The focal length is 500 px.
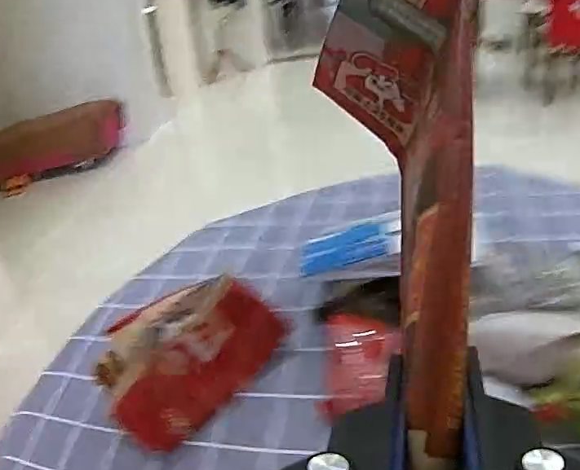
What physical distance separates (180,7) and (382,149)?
2383 mm

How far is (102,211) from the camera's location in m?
2.329

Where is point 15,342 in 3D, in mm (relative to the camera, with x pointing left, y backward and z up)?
(1004, -1560, -359)

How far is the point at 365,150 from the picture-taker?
2336 mm

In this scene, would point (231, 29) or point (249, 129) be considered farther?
point (231, 29)

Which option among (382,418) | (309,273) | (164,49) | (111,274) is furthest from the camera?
(164,49)

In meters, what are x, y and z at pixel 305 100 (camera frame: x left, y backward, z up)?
(-0.079, -3.249, 0.888)

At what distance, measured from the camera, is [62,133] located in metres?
2.738

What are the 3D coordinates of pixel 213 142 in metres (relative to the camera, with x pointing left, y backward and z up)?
(0.459, -2.853, 0.529)

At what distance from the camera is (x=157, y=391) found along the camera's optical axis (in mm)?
256

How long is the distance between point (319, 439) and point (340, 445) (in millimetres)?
170

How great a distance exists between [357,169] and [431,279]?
6.921ft

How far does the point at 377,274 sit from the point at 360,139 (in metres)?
2.280

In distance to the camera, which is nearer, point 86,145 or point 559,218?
point 559,218

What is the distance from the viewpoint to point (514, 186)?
0.420m

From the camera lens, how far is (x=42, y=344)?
151.5 centimetres

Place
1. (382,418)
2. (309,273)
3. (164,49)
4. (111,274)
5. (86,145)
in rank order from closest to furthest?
1. (382,418)
2. (309,273)
3. (111,274)
4. (86,145)
5. (164,49)

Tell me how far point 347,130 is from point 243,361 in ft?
7.997

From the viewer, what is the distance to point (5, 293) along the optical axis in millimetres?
1790

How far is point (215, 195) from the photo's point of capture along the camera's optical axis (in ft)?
7.234

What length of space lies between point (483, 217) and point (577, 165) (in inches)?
72.27

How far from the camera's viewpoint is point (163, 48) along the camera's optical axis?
3.785 meters

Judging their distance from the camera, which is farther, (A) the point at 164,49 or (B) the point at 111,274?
(A) the point at 164,49
